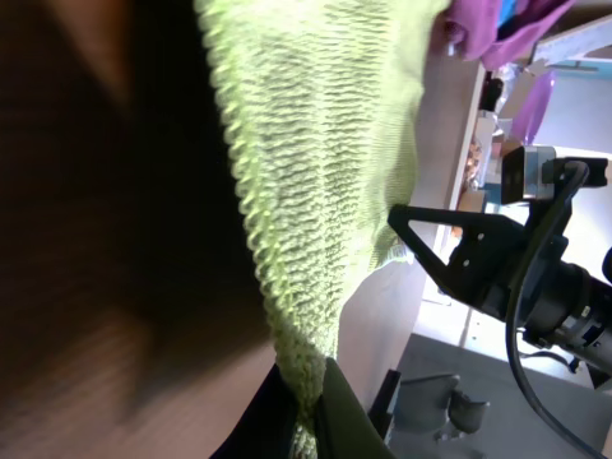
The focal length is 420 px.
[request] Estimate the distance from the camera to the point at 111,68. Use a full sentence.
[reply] Relative to the camera, the point at 111,68 sits at a depth of 7 cm.
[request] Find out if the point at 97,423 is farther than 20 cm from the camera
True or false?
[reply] false
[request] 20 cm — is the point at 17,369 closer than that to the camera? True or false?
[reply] true
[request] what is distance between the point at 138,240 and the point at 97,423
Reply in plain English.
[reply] Straight-line distance, the point at 138,240 to the point at 97,423: 4 cm.
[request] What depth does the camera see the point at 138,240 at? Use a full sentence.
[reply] In camera coordinates, the point at 138,240 has a depth of 9 cm.
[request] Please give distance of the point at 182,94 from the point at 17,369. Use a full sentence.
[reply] The point at 17,369 lies at a distance from the point at 182,94 of about 6 cm.
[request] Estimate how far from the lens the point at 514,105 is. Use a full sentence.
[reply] In camera coordinates, the point at 514,105 has a depth of 120 cm.
